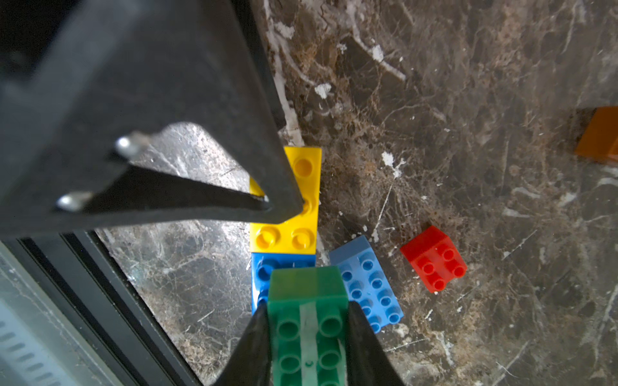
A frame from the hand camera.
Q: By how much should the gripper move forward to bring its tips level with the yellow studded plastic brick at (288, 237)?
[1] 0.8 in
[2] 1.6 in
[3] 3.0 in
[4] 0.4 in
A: 1
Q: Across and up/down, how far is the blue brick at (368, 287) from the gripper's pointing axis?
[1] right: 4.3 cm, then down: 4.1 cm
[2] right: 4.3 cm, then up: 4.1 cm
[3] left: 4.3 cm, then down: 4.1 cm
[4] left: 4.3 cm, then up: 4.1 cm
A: 1
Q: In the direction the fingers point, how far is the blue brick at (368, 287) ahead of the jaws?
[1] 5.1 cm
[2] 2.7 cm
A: 1
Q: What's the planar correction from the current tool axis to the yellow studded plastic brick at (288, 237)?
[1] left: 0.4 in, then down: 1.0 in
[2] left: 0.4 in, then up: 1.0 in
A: 2
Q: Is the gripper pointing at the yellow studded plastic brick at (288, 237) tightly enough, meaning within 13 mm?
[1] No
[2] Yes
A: 1
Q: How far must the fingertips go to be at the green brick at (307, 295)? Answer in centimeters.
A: 1.6 cm.
